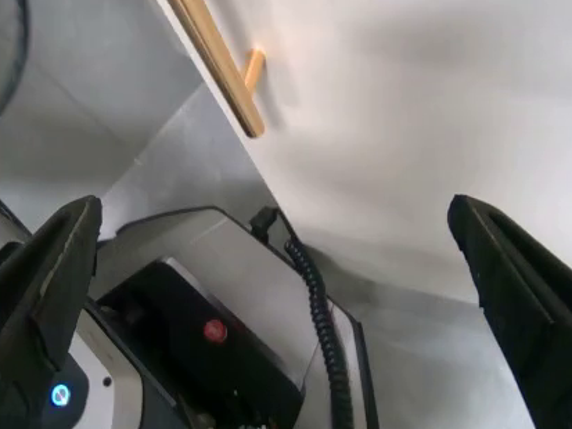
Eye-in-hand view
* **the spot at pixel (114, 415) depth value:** 31.8 centimetres.
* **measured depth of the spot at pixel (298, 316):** 54.1 centimetres.
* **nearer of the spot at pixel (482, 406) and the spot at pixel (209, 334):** The spot at pixel (209, 334).
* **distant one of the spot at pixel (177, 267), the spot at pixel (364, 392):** The spot at pixel (177, 267).
